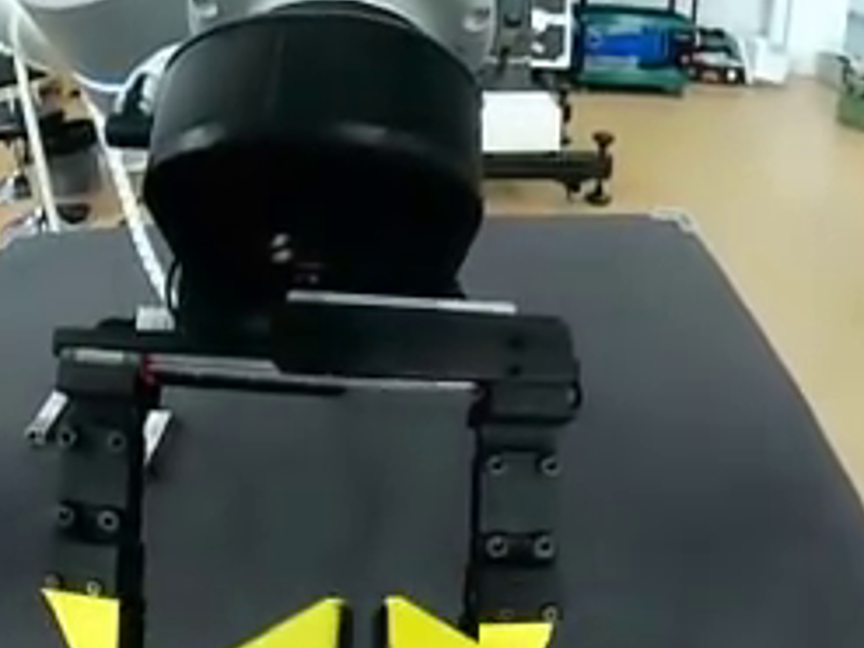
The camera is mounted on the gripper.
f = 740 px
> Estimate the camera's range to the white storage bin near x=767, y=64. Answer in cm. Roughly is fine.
362 cm
